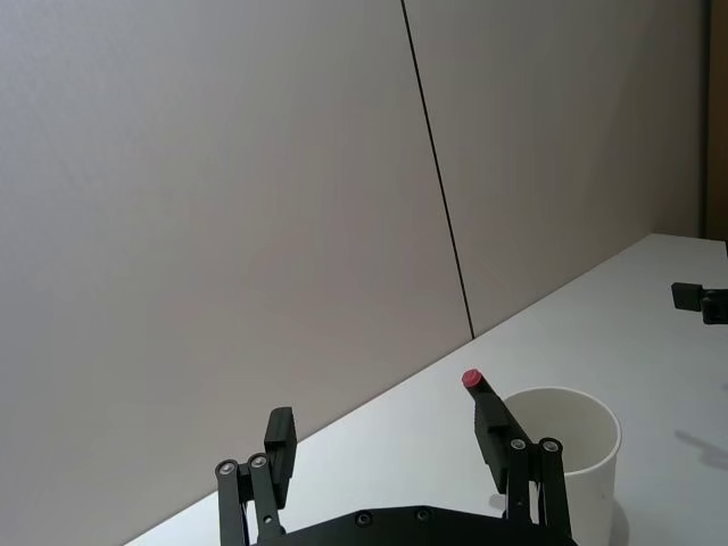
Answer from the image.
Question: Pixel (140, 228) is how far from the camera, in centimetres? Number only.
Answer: 41.0

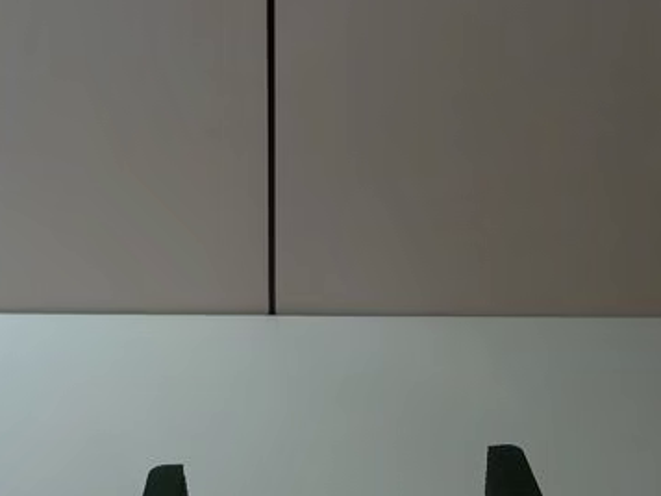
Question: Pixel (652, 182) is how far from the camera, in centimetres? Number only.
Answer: 46.1

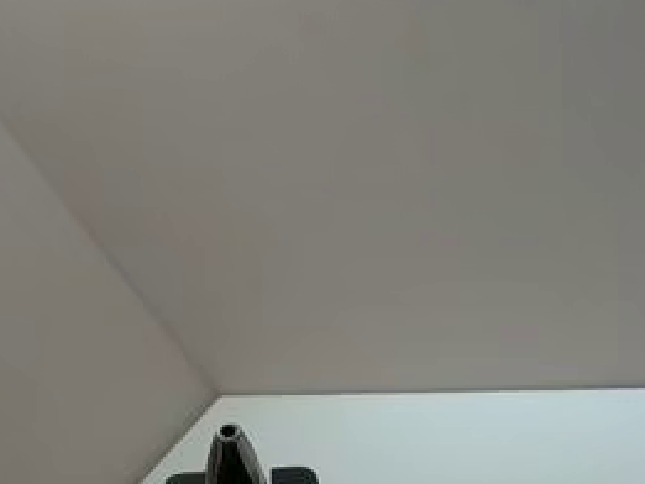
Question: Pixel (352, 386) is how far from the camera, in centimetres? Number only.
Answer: 86.9

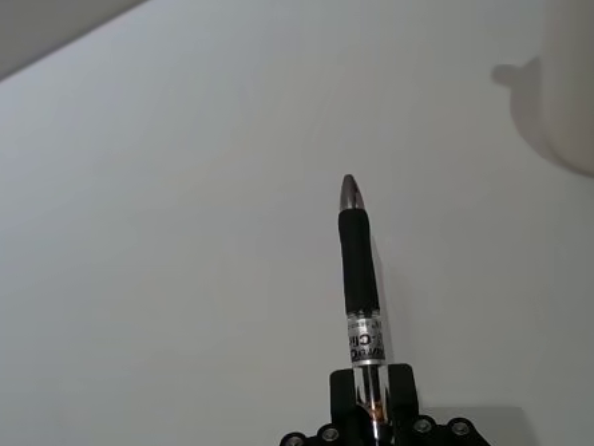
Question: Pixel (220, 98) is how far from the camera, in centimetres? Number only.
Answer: 27.8

